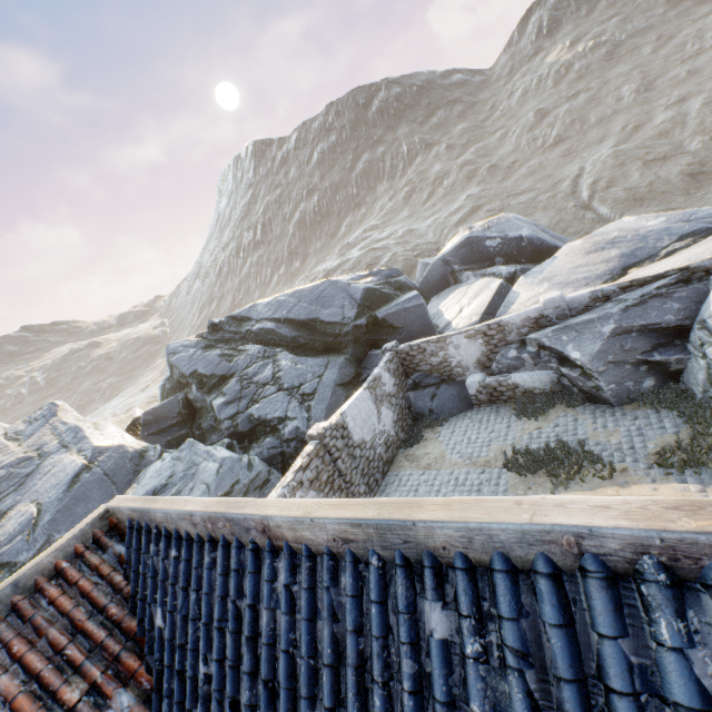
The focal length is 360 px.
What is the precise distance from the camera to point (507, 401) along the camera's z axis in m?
13.5

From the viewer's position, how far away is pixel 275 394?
1555 centimetres

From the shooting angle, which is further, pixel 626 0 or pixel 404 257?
pixel 626 0

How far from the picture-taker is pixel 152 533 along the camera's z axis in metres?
3.51

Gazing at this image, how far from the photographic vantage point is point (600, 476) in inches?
340

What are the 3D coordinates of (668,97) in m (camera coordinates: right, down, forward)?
(35.64, -29.54, 40.66)

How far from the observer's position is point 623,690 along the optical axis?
127cm

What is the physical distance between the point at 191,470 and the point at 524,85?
85.9 meters

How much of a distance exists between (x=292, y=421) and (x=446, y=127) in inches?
3189

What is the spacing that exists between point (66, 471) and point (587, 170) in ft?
161

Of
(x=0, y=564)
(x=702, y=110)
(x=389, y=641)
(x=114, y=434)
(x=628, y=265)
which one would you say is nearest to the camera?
(x=389, y=641)

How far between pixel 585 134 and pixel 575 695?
60.2 meters

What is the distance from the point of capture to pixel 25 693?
2914 millimetres

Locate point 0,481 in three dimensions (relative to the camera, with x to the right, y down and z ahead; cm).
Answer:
(-1430, 503, 1432)

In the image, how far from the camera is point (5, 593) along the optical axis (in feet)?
10.8

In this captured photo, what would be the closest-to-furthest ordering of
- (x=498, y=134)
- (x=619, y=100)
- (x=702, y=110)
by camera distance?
(x=702, y=110)
(x=619, y=100)
(x=498, y=134)

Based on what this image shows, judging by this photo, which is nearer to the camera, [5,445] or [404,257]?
[5,445]

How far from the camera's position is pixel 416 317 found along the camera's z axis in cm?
1720

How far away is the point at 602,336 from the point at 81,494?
18.6 metres

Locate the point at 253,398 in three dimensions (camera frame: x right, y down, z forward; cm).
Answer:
(-459, 191, 1588)

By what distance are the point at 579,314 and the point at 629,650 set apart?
12.8 metres

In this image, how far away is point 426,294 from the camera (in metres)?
23.5

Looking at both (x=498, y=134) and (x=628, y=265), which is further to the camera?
(x=498, y=134)
